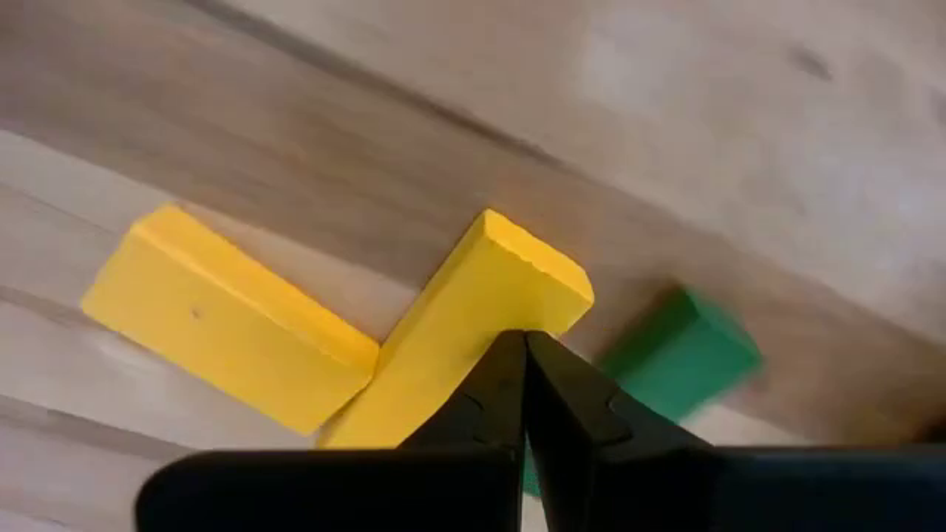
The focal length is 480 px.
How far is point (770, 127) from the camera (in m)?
0.094
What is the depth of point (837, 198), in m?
0.101
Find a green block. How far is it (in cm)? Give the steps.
Location: (685, 355)
Edges: (643, 318), (714, 395)
Size in the image = √((714 - 643)² + (395 - 318)²) = 105 px
Actual size ≈ 2.5 cm
Distance from the camera = focal length × actual size / size in the image = 480 × 2.5 / 105 = 11.4 cm
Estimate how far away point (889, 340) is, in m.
0.120
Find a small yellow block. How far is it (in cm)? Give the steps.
Location: (182, 293)
Edges: (117, 251), (344, 404)
Size in the image = √((344 - 117)² + (404 - 251)²) = 274 px
Actual size ≈ 5.8 cm
Distance from the camera = focal length × actual size / size in the image = 480 × 5.8 / 274 = 10.2 cm
